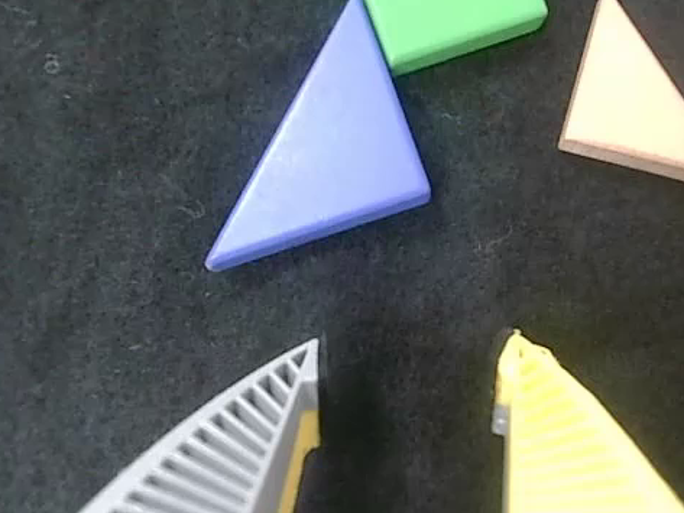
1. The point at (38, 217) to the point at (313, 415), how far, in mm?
The distance of the point at (38, 217) from the point at (313, 415) is about 78 millimetres.
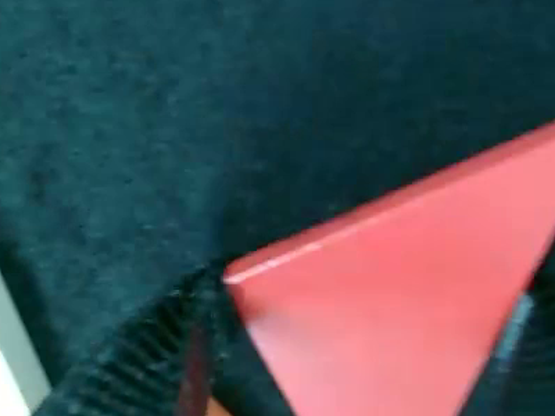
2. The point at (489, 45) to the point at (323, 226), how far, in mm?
The distance of the point at (489, 45) from the point at (323, 226) is about 39 millimetres.
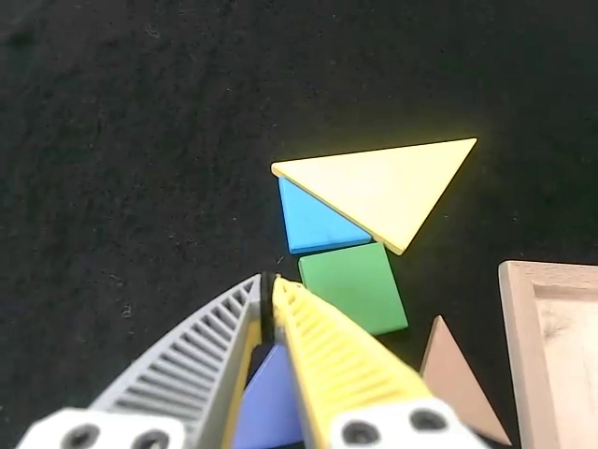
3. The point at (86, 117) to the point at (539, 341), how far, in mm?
The distance of the point at (86, 117) from the point at (539, 341) is about 220 millimetres.
